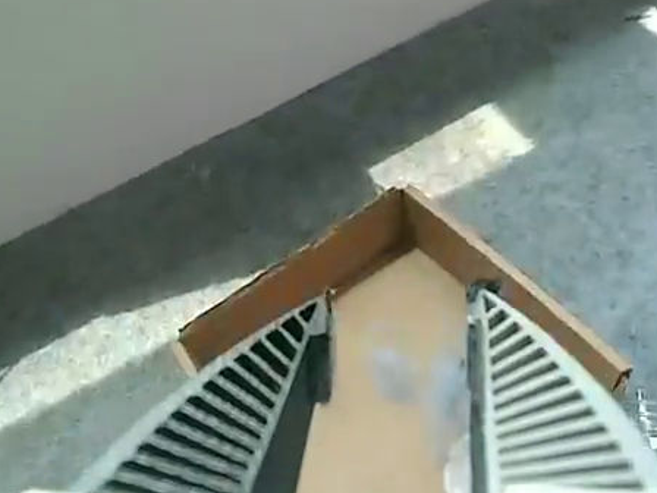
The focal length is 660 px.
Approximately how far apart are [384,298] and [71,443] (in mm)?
182

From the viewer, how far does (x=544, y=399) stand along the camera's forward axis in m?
0.098

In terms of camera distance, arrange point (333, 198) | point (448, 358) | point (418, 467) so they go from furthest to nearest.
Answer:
point (333, 198), point (448, 358), point (418, 467)

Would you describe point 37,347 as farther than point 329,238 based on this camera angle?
Yes

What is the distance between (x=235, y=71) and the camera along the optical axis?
1.523 feet

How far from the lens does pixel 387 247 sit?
390 millimetres

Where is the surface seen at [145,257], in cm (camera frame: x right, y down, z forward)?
(-11.7, 0.7, 42.9)

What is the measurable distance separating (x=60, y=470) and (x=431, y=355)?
0.199 m

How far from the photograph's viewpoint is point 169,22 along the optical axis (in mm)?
419

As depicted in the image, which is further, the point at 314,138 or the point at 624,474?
the point at 314,138

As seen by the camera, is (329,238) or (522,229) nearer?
(329,238)

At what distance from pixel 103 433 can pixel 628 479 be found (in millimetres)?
323

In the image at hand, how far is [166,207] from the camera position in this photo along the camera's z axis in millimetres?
454

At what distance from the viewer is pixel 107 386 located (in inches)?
14.76

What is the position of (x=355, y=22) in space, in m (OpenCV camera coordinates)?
(0.020, -0.167, 0.486)

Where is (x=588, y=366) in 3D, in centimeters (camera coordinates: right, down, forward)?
(11.6, 5.3, 29.7)

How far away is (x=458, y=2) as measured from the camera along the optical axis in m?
0.521

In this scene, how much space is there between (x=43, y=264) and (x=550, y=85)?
0.365 meters

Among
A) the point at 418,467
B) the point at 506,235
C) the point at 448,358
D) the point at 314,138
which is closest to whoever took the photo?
the point at 418,467

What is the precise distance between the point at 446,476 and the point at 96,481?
24.7 centimetres

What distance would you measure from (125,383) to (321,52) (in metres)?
0.271

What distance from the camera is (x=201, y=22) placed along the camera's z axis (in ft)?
1.409

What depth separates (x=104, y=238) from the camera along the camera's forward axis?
0.448 metres
